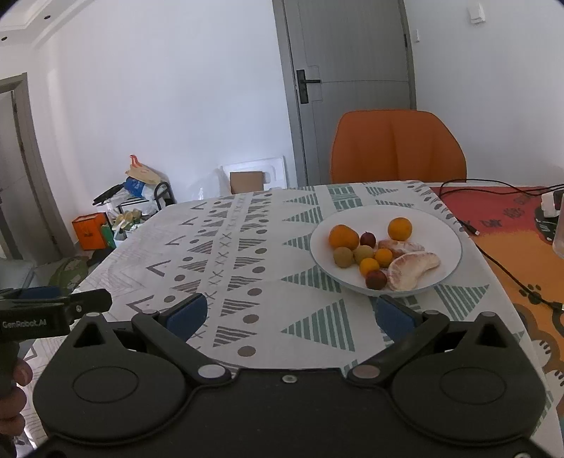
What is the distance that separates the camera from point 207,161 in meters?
1.828

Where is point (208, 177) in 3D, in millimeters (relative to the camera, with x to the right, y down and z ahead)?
(-555, -376, 1714)

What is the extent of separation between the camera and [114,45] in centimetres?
133.6

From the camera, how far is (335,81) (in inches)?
59.14

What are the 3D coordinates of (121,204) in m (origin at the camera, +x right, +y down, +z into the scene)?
(-1.406, -0.232, 1.858)

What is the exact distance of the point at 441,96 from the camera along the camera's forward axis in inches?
45.10

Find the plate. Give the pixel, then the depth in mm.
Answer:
(437, 237), 332 mm

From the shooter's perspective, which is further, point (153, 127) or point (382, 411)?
point (153, 127)

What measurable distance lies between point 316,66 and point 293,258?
1.563m

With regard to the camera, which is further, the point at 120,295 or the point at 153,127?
the point at 153,127

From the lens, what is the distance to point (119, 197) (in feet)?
5.871

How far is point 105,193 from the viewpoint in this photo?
5.964 feet

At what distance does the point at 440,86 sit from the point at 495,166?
62.2 centimetres

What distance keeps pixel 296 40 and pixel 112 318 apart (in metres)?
1.766

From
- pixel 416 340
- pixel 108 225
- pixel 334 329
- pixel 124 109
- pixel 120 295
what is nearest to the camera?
pixel 416 340

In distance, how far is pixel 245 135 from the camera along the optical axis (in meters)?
1.724

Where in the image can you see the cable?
(507, 271)

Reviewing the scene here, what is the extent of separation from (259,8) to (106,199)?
5.999 ft

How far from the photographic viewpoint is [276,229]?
0.464 meters
